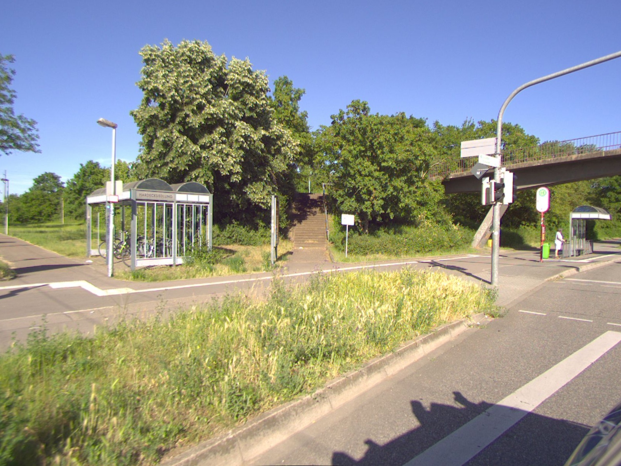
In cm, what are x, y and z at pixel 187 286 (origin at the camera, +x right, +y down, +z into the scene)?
(-322, 133, 1004)

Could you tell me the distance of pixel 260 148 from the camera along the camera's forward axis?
21952 mm

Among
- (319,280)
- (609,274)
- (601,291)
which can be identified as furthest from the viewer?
(609,274)

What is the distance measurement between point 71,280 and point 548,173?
26151 mm

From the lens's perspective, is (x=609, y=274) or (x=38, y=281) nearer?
(x=38, y=281)

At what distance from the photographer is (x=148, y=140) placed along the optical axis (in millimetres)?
18371

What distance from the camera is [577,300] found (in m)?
8.68

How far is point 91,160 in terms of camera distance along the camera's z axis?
205ft

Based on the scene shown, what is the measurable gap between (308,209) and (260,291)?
21251 mm

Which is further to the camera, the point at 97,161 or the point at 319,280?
the point at 97,161

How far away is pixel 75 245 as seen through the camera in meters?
20.6

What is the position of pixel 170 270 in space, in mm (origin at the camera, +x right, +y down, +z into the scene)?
(-4568, 1166, 12511)

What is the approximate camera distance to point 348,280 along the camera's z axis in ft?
22.4

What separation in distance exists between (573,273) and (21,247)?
25.0 meters

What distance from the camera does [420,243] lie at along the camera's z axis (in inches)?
829

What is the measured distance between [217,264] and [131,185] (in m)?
3.87

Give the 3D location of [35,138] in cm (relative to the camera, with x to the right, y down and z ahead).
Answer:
(-1722, -571, 2373)

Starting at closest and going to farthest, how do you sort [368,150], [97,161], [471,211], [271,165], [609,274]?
[609,274], [368,150], [271,165], [471,211], [97,161]

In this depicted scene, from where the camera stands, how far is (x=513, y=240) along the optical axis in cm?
3232

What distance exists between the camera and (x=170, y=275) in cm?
1161

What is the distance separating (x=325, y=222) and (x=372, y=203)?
6932 mm

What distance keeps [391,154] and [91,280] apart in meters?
12.9

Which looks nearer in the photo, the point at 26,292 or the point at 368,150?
the point at 26,292
